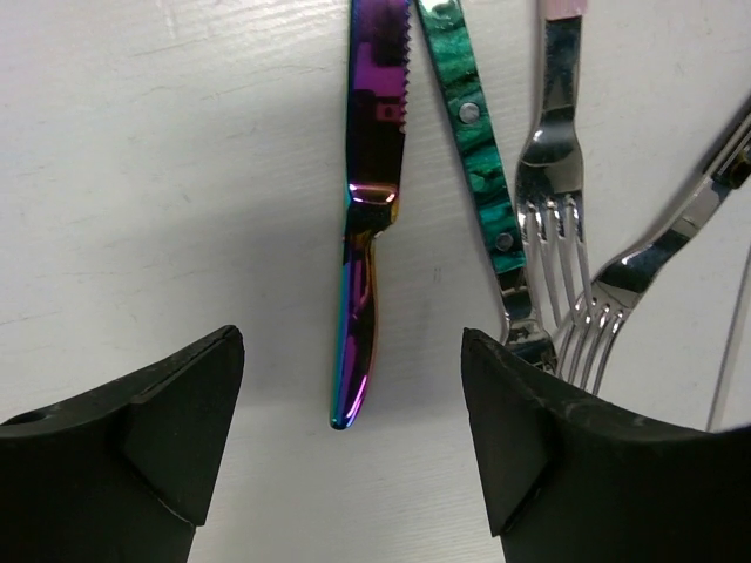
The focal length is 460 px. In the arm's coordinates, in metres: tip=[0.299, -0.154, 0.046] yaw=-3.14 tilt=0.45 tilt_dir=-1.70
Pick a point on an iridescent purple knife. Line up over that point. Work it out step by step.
Iridescent purple knife: at (377, 85)
Spot straight below the gripper: (348, 294)
Offset right in the image ≈ 0.010 m
Offset up in the image ≈ 0.075 m
Image right, in the arm's axes = (cos(yaw), sin(yaw)) = (cos(-3.14), sin(-3.14)) = (-1.000, -0.002)
Image up, in the arm's axes = (-sin(yaw), cos(yaw)) = (0.002, -1.000)
Move = offset right × image right + offset up × image up = 0.010 × (-1.000, -0.002) + 0.075 × (0.002, -1.000) = (-0.010, -0.075) m
Goal = tip + move = (0.299, -0.154) + (-0.010, -0.075) = (0.289, -0.229) m
Distance to move = √((-0.010)² + (-0.075)²) = 0.076 m
Lined up before the move (within 0.02 m)? 0.076 ≥ 0.02, so no
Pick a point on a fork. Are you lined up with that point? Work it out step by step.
Fork: at (552, 163)
Spot straight below the gripper: (348, 294)
Offset right in the image ≈ 0.072 m
Offset up in the image ≈ 0.050 m
Image right, in the arm's axes = (cos(yaw), sin(yaw)) = (cos(-3.14), sin(-3.14)) = (-1.000, -0.002)
Image up, in the arm's axes = (-sin(yaw), cos(yaw)) = (0.002, -1.000)
Move = offset right × image right + offset up × image up = 0.072 × (-1.000, -0.002) + 0.050 × (0.002, -1.000) = (-0.072, -0.050) m
Goal = tip + move = (0.299, -0.154) + (-0.072, -0.050) = (0.227, -0.204) m
Distance to move = √((-0.072)² + (-0.050)²) = 0.088 m
Lined up (within 0.02 m)? 0.088 ≥ 0.02, so no
